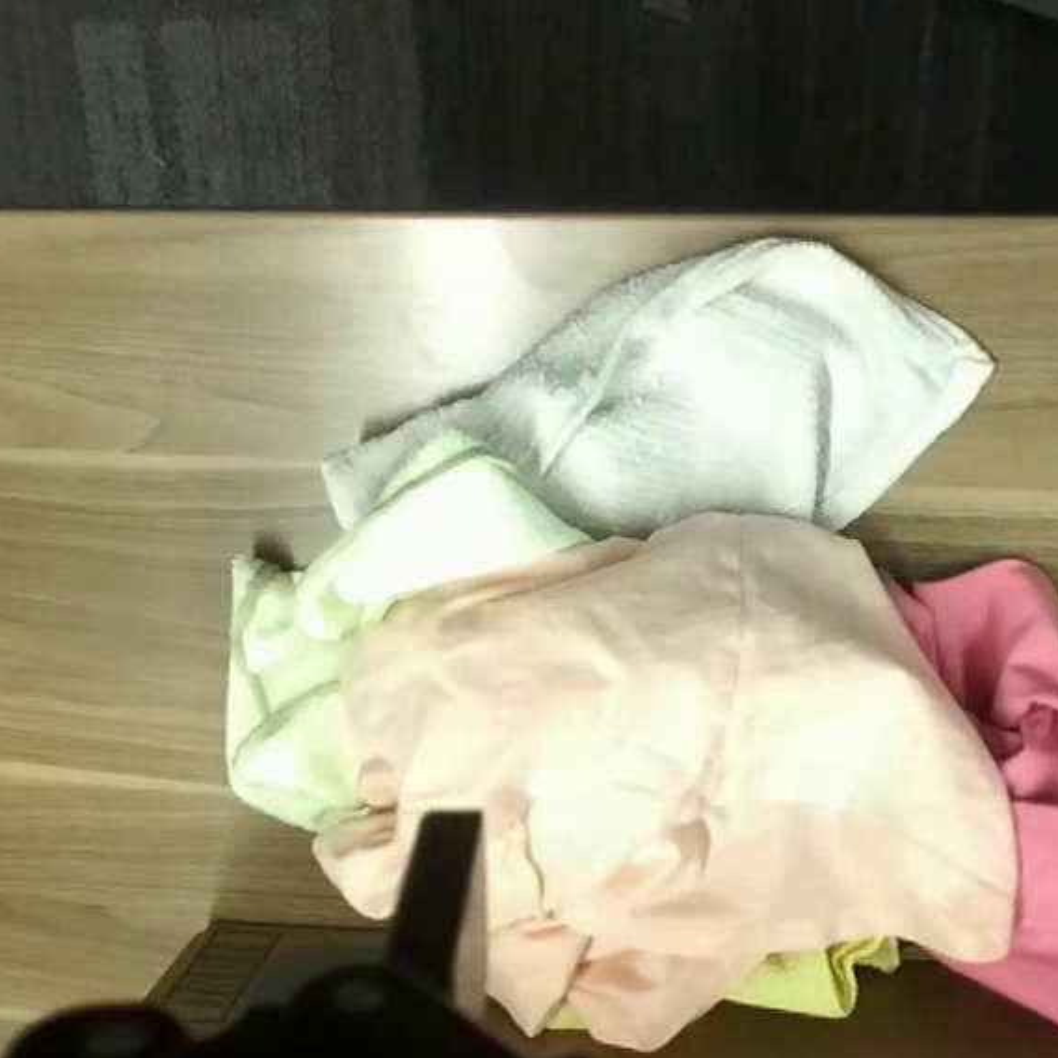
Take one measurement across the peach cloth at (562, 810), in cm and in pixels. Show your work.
Physical size ≈ 27.0 cm
Edge pixels: (328, 872), (957, 708)
Size in pixels = √((957 − 328)² + (872 − 708)²) = 650 px
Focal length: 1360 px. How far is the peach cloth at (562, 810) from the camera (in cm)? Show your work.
Distance from the camera = focal length × physical size ÷ size in pixels = 1360 × 27.0 ÷ 650 = 56.5 cm
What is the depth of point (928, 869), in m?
0.551
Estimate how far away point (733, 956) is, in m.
0.585
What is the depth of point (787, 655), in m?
0.524
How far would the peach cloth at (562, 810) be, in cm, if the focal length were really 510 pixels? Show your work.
Distance from the camera = focal length × physical size ÷ size in pixels = 510 × 27.0 ÷ 650 = 21.2 cm
